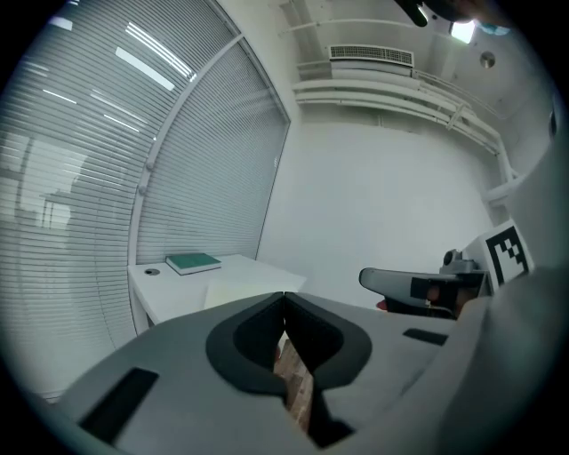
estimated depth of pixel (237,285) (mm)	445
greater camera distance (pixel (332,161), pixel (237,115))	pixel (332,161)
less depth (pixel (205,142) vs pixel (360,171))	pixel (205,142)
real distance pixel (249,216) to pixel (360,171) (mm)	1300
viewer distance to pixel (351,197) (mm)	1354
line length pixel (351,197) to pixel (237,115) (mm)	1304
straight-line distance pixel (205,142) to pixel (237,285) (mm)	784
